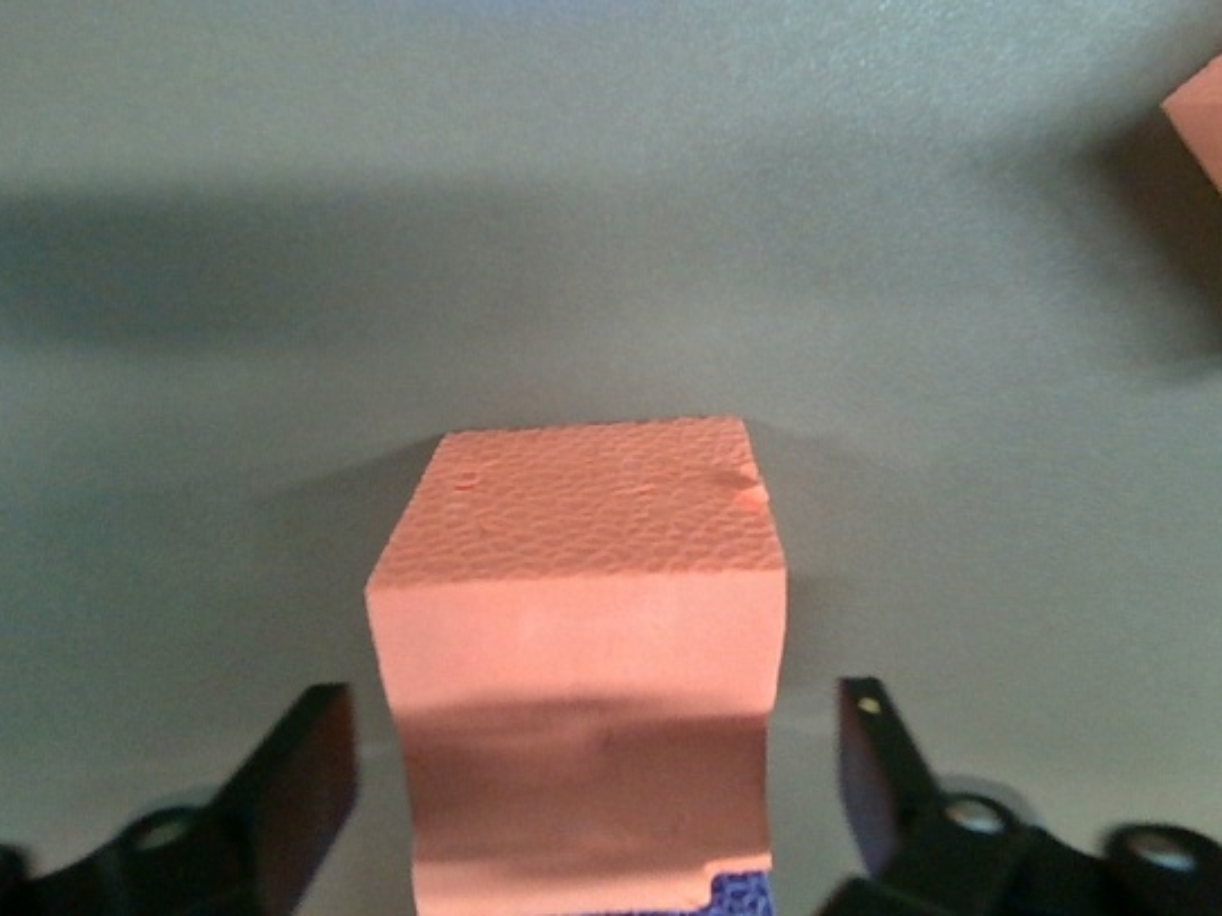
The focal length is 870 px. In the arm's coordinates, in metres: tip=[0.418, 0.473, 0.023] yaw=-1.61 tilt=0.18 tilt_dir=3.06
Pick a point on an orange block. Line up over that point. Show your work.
Orange block: pixel (577, 624)
Spot straight below the gripper: (598, 696)
Error right in the image ~ 0.001 m
Error up in the image ~ 0.038 m
Image right, in the arm's axes = (cos(yaw), sin(yaw)) = (cos(-1.61), sin(-1.61)) = (-0.039, -0.999)
Image up, in the arm's axes = (-sin(yaw), cos(yaw)) = (0.999, -0.039)
Move = error right * image right + error up * image up = 0.001 * (-0.039, -0.999) + 0.038 * (0.999, -0.039) = (0.038, -0.002) m
Target = tip + move = (0.418, 0.473) + (0.038, -0.002) = (0.456, 0.471) m
Distance to move = sqrt(0.038**2 + (-0.002)**2) = 0.038 m
Lined up before moving (within 0.02 m)? 0.038 >= 0.02, so no
